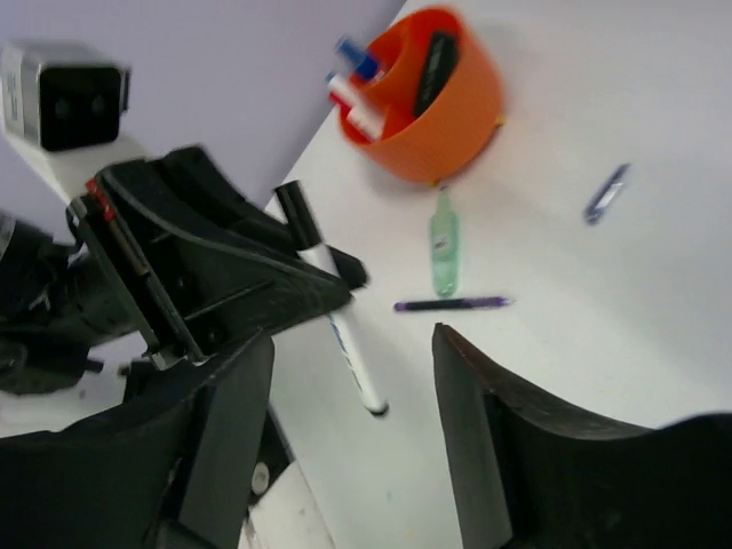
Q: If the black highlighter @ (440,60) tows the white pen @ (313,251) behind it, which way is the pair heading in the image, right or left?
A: Right
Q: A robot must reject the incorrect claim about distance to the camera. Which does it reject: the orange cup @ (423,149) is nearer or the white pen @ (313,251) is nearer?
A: The orange cup is nearer
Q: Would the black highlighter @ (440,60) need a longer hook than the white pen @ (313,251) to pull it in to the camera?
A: Yes
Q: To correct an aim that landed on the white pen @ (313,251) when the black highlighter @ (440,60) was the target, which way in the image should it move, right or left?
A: Right
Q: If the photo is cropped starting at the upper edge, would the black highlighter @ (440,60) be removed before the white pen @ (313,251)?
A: Yes
